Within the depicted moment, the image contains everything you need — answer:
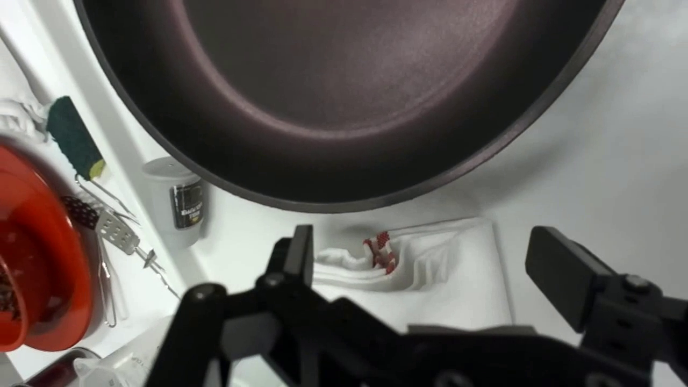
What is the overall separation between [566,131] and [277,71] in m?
0.186

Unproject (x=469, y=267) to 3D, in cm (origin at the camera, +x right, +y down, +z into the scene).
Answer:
(8.3, 4.9, 26.0)

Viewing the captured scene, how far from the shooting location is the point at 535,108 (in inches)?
6.83

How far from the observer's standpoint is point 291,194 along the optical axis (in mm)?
243

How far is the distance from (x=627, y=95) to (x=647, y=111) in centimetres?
1.3

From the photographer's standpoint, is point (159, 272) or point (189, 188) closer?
point (189, 188)

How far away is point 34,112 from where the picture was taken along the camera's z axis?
0.367 meters

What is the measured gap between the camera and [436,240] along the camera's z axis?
26.0 centimetres

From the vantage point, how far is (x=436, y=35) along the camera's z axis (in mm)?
232

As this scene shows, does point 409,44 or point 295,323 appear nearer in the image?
point 295,323

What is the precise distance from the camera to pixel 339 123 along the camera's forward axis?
0.268 metres

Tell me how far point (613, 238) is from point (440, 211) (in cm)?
9.9

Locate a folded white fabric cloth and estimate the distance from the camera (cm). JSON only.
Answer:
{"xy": [465, 281], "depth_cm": 26.2}

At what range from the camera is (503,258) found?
25.6cm

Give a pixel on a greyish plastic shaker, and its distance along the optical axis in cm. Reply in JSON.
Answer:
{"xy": [174, 206], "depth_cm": 31.0}

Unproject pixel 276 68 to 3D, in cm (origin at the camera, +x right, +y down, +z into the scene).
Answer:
(-4.7, -8.7, 27.4)

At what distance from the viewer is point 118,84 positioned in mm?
260

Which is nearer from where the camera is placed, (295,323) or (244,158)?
(295,323)

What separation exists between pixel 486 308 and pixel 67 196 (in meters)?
0.398
